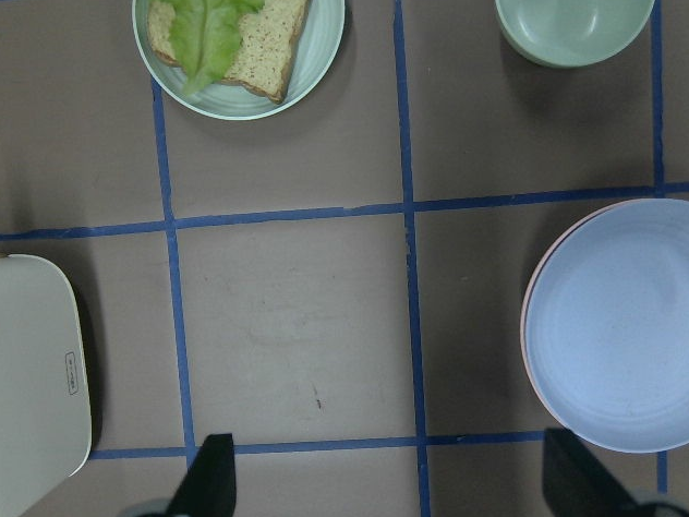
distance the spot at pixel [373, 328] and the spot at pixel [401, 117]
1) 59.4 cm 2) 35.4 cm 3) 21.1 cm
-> 3
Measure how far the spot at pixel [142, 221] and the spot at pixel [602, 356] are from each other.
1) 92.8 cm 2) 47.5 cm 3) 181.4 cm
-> 2
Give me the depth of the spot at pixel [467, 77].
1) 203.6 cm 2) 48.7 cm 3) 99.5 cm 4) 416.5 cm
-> 2
